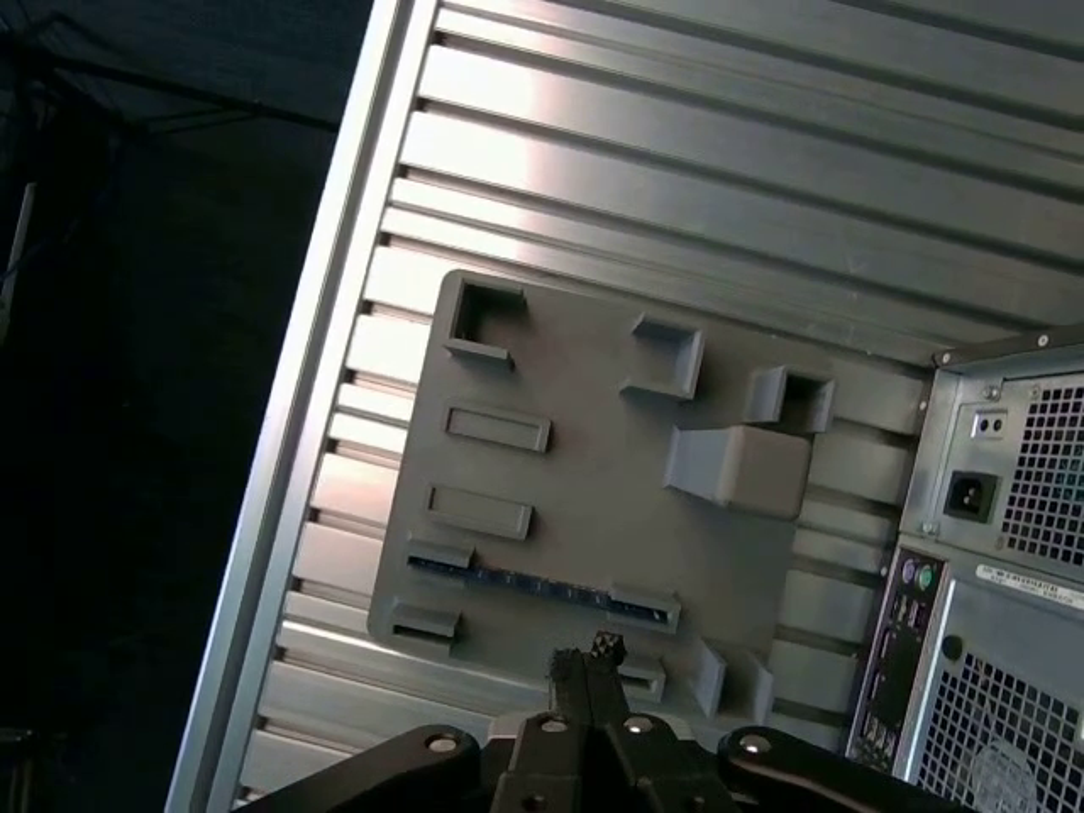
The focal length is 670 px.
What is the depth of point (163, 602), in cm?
116.4
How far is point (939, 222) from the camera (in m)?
0.37
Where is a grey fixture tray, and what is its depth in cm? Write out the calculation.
Location: (588, 486)
Endpoints: (406, 453), (791, 538)
Span in the image = √((791 − 406)² + (538 − 453)²) = 394 px
True span ≈ 21.5 cm
Depth = focal length × true span / span in the image = 670 × 21.5 / 394 = 36.6 cm
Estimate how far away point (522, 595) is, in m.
0.36
